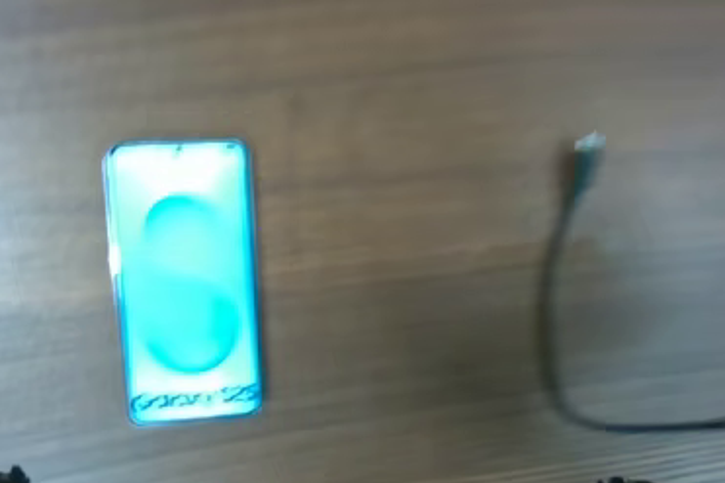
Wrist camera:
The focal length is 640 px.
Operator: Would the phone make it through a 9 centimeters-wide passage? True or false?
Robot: true
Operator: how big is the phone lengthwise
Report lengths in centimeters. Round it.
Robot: 14
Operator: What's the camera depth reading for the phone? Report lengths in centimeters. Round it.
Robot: 32
